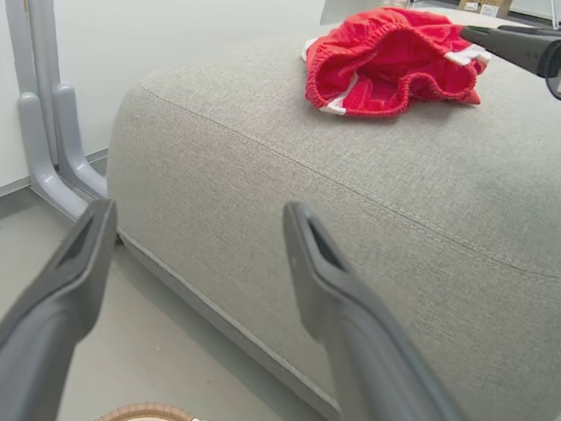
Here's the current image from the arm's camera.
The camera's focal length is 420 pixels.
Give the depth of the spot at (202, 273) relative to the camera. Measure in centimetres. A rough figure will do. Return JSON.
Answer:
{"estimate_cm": 50}
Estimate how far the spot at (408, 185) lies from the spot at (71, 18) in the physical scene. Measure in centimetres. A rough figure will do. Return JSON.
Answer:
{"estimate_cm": 59}
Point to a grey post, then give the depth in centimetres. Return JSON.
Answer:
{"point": [37, 51], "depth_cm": 60}
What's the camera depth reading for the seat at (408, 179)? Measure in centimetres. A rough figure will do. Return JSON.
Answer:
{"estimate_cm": 39}
